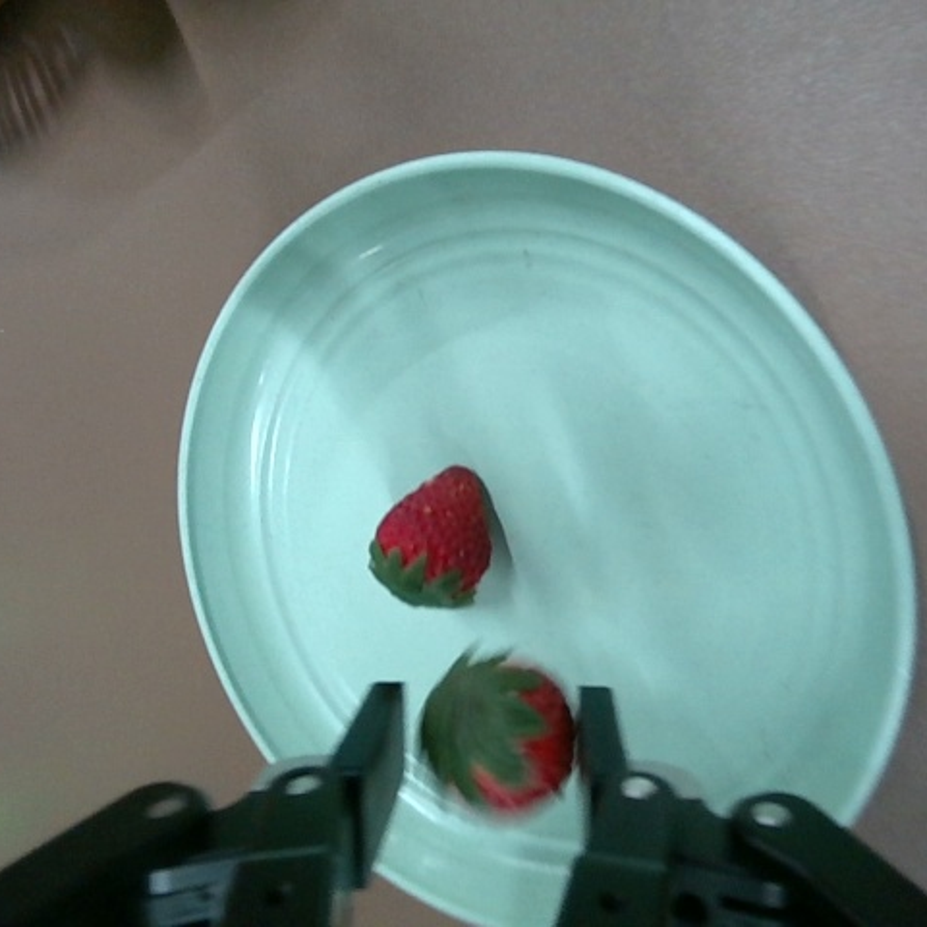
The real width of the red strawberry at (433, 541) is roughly 3 centimetres.
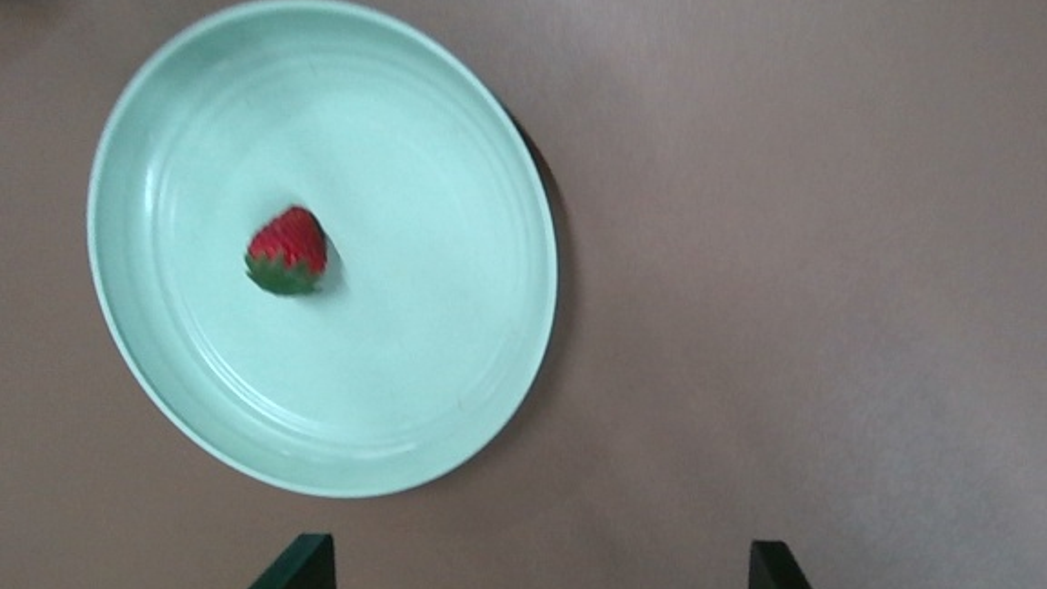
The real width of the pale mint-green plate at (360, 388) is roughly 20 centimetres.
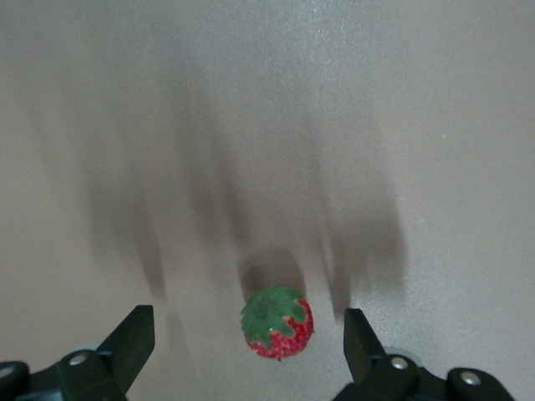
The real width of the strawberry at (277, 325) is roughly 3 centimetres.
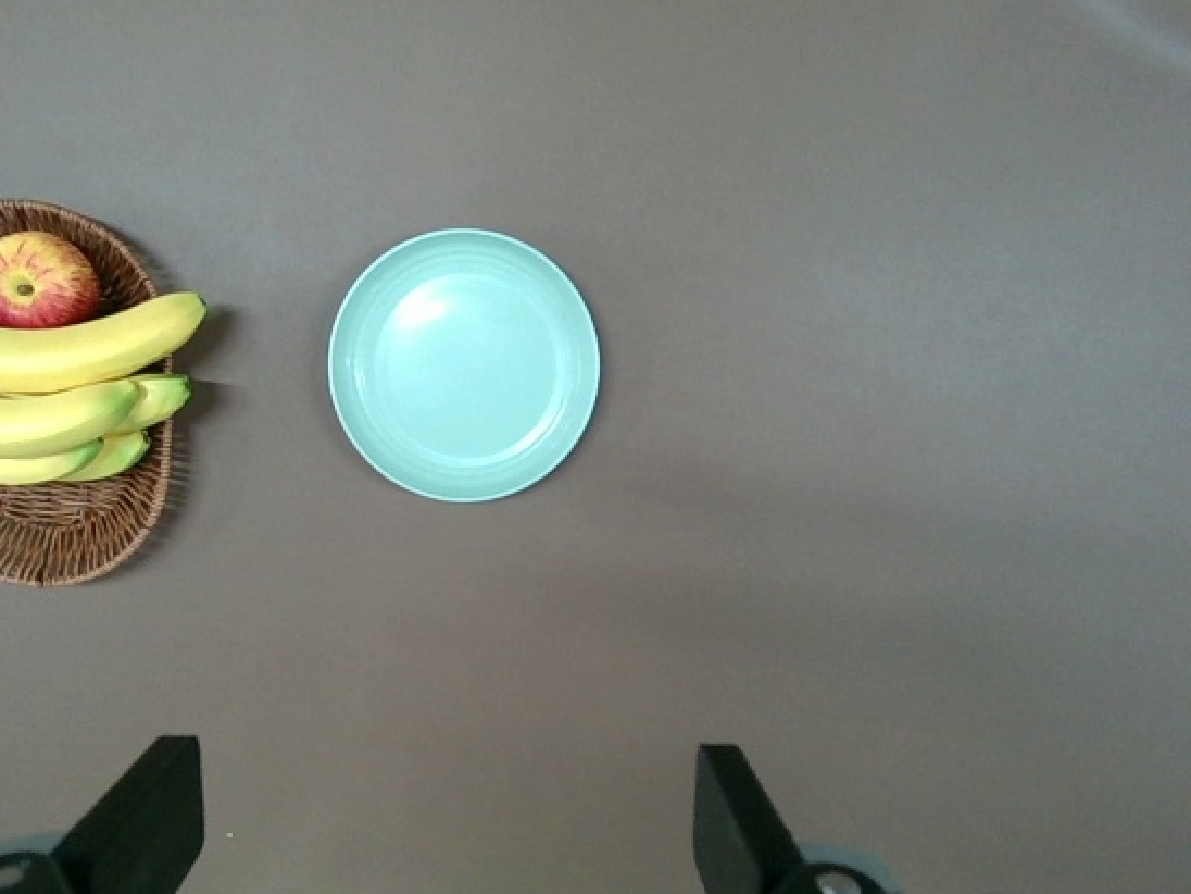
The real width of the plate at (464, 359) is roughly 20 centimetres.
